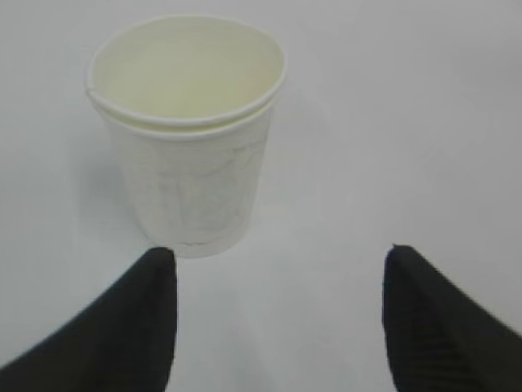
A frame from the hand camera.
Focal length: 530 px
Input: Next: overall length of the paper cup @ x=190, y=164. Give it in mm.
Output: 97 millimeters
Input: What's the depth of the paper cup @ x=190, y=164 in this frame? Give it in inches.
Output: 7.3 inches
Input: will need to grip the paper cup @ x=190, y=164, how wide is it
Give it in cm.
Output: 6.4 centimeters
